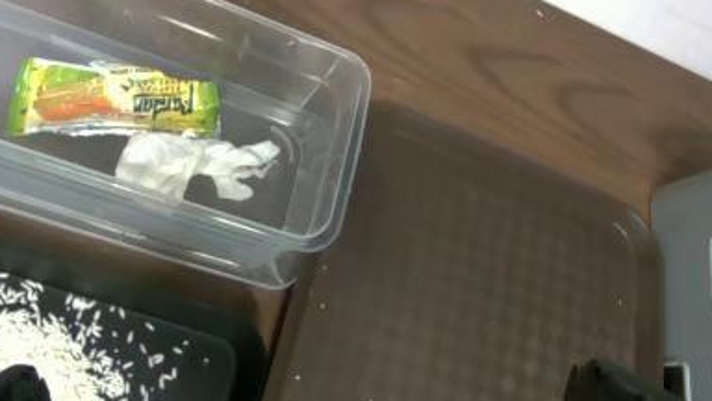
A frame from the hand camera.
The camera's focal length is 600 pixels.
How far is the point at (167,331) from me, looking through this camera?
0.375m.
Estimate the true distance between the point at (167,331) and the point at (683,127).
0.532m.
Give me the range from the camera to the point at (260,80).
0.424m.
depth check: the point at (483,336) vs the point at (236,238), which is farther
The point at (483,336).
